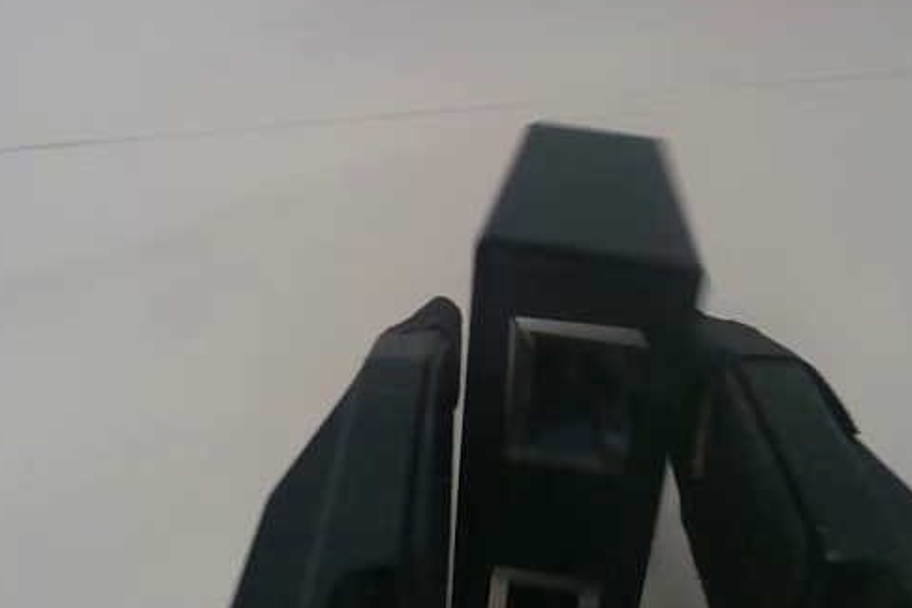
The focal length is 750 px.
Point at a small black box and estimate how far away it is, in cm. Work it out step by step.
Location: (585, 290)
Edge pixels: (465, 414), (671, 432)
Span in pixels = sqrt((671 - 465)^2 + (432 - 414)^2) = 207 px
True span ≈ 2.2 cm
Depth = focal length * true span / span in pixels = 750 * 2.2 / 207 = 8.0 cm
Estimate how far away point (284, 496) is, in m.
0.064
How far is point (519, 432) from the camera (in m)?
0.079
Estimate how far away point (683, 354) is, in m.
0.075
